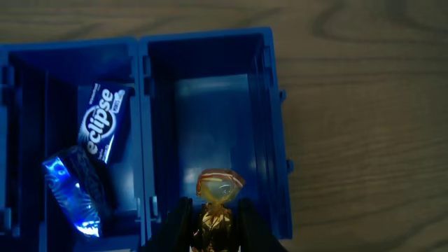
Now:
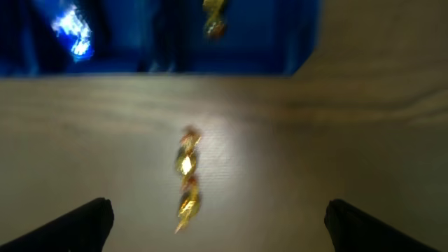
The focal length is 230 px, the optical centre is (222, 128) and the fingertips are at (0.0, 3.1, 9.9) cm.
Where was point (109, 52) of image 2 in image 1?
[114, 226]
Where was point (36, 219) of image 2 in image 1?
out of view
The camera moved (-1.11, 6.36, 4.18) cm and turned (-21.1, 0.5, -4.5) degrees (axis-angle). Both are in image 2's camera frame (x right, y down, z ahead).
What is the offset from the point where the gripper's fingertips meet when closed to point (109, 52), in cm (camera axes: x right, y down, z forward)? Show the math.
Same point in image 1: (114, 226)
Lens distortion: small
Corrected for the turn = (114, 226) rotated by (21.1, -0.5, 4.5) degrees = (116, 128)
Parallax in y = 128 - 52 = 76 px
Pixels from centre = 128 - 128 = 0 px
Depth = (focal length * move down - pixels from centre * move ahead) / parallax = (230 * 6.36 - 0 * 4.18) / 76 = (1462.8 - 0) / 76 = 1462.8 / 76 = 19.2 cm
Right of the camera = (x - centre x) * depth / focal length = (109 - 222) * 19.2 / 230 = -9.4 cm
Down from the camera = (y - centre y) * depth / focal length = (52 - 128) * 19.2 / 230 = -6.3 cm
Offset = (right, down, depth) - fingertips = (-9.4, -6.3, 19.2) - (0.0, 3.1, 9.9) = (-9.4, -9.4, 9.3) cm
Between the fingers? no
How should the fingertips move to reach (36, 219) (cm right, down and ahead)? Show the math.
Same point in image 1: out of view, so can't triangulate
Estimated depth: about 24.8 cm
Right of the camera: about -20.3 cm
Down from the camera: about 9.9 cm
Offset = (right, down, depth) - fingertips = (-20.3, 9.9, 24.8) - (0.0, 3.1, 9.9) = (-20.3, 6.8, 14.9) cm
Between the fingers? no
